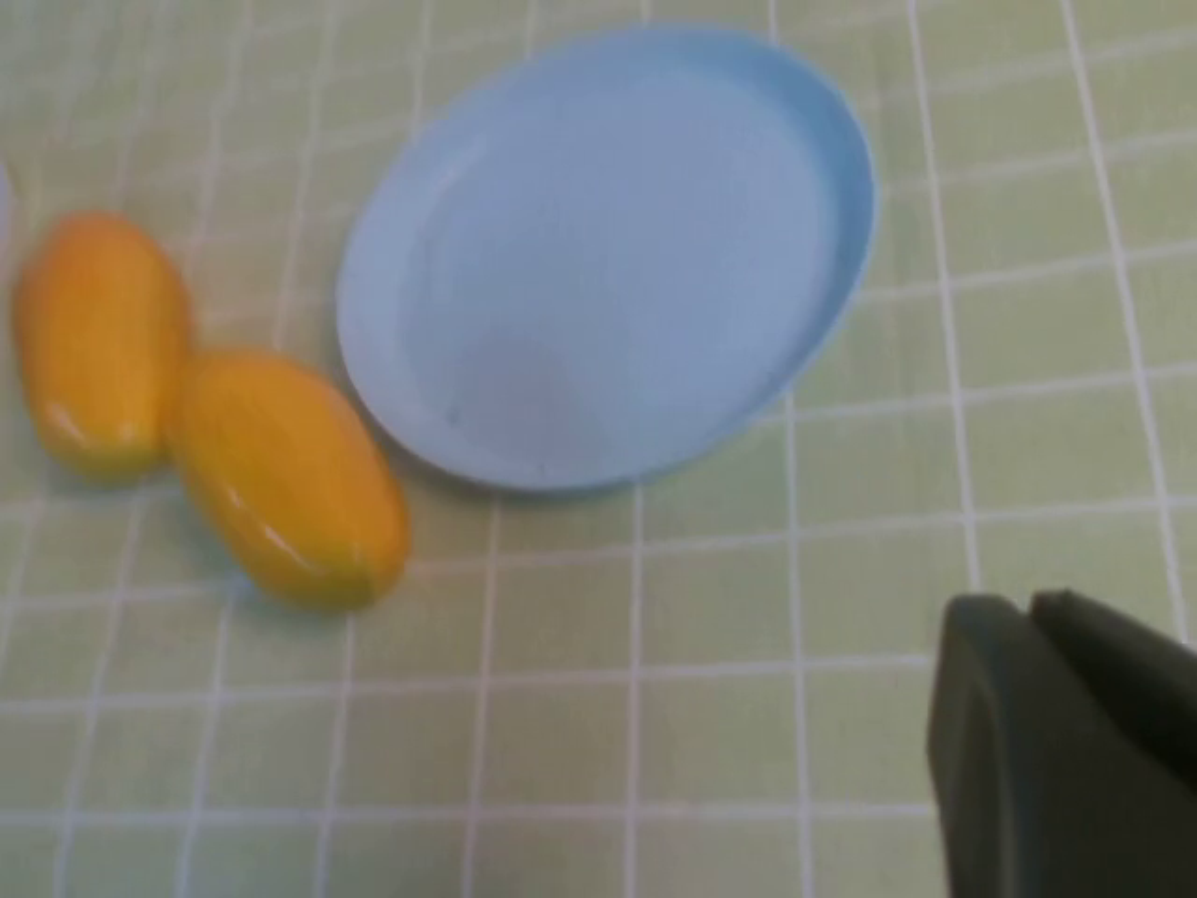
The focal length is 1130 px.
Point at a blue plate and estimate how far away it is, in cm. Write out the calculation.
Position in the image: (610, 244)
Edge pixels: (372, 414), (842, 101)
Apparent size = sqrt((842 - 372)**2 + (414 - 101)**2) = 565 px
True size ~ 18.8 cm
Distance = focal length * true size / apparent size = 1130 * 18.8 / 565 = 37.6 cm
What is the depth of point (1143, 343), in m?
0.327
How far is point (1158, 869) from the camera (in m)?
0.061
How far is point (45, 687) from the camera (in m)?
0.408
